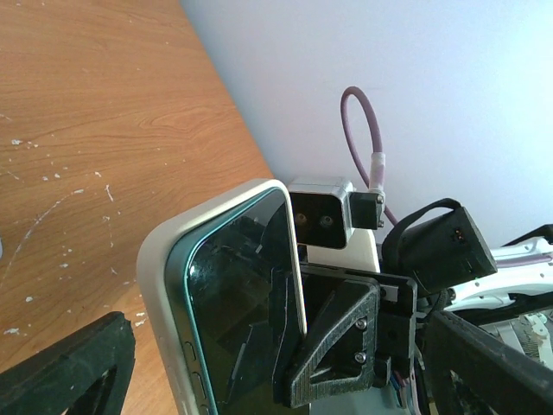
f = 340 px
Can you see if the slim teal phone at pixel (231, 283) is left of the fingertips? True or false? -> True.
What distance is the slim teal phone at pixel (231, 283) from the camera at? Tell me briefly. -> The slim teal phone at pixel (231, 283) lies at roughly 0.115 meters from the camera.
